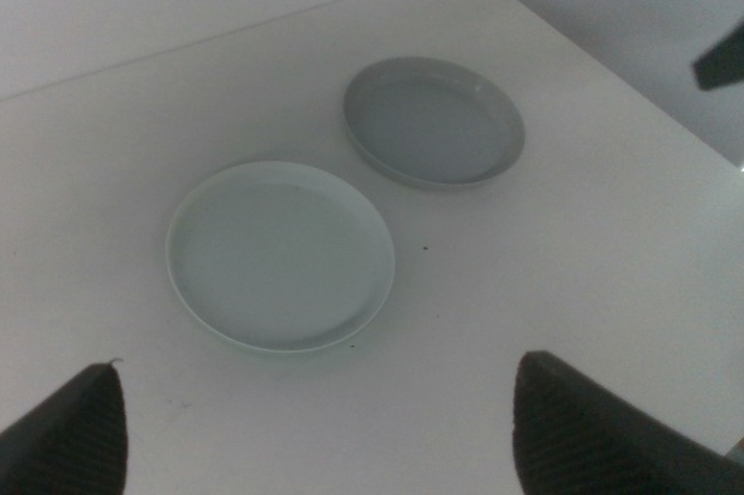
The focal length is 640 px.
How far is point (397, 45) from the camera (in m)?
0.728
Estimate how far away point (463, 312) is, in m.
0.524
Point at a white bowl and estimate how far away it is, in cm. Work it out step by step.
Position in the image: (280, 253)
Edge pixels: (165, 257), (394, 257)
Apparent size = 394 - 165 = 229 px
Real size ≈ 18.8 cm
Distance = focal length * real size / apparent size = 640 * 18.8 / 229 = 52.5 cm
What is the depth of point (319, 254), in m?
0.542
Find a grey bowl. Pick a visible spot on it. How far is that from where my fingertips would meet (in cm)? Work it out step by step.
Where the fingertips would meet: at (324, 397), depth ≈ 11.9 cm
Grey bowl: at (434, 121), depth ≈ 65.8 cm
Ahead = object depth - fingertip depth = 65.8 - 11.9 = 53.9 cm
Right of the fingertips ≈ 12.9 cm
Down from the fingertips ≈ -15.5 cm
Straight-line distance = sqrt(ahead^2 + right^2 + down^2) = sqrt(53.9^2 + 12.9^2 + (-15.5)^2) = 57.5 cm
